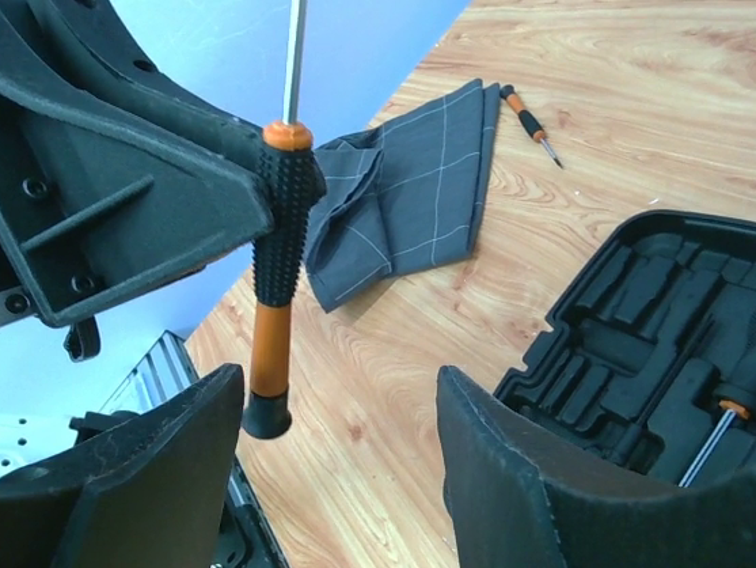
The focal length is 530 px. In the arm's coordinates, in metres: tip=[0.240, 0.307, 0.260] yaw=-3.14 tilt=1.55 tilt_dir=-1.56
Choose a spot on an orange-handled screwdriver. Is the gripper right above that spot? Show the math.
Orange-handled screwdriver: at (291, 175)
Where the gripper would land: (592, 561)
Offset right in the image: about 0.024 m (as if seen from straight overhead; perspective puts the point's pixel left of the landing spot)
Offset up in the image: about 0.019 m
Image right, in the arm's axes = (cos(yaw), sin(yaw)) = (cos(-3.14), sin(-3.14)) = (-1.000, -0.002)
Image up, in the arm's axes = (-sin(yaw), cos(yaw)) = (0.002, -1.000)
Move = offset right * image right + offset up * image up = 0.024 * (-1.000, -0.002) + 0.019 * (0.002, -1.000) = (-0.024, -0.019) m
New position = tip + move = (0.240, 0.307) + (-0.024, -0.019) = (0.216, 0.288) m
Length of the move = sqrt((-0.024)^2 + (-0.019)^2) = 0.031 m
Lined up (within 0.02 m)? 0.031 >= 0.02, so no
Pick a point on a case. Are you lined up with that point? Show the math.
Case: at (644, 340)
Where the gripper would land: (592, 561)
Offset right in the image: about 0.070 m
Offset up in the image: about 0.119 m
Image right, in the arm's axes = (cos(yaw), sin(yaw)) = (cos(-3.14), sin(-3.14)) = (-1.000, -0.002)
Image up, in the arm's axes = (-sin(yaw), cos(yaw)) = (0.002, -1.000)
Move = offset right * image right + offset up * image up = 0.070 * (-1.000, -0.002) + 0.119 * (0.002, -1.000) = (-0.070, -0.119) m
New position = tip + move = (0.240, 0.307) + (-0.070, -0.119) = (0.170, 0.188) m
Length of the move = sqrt((-0.070)^2 + (-0.119)^2) = 0.138 m
Lined up (within 0.02 m)? 0.138 >= 0.02, so no
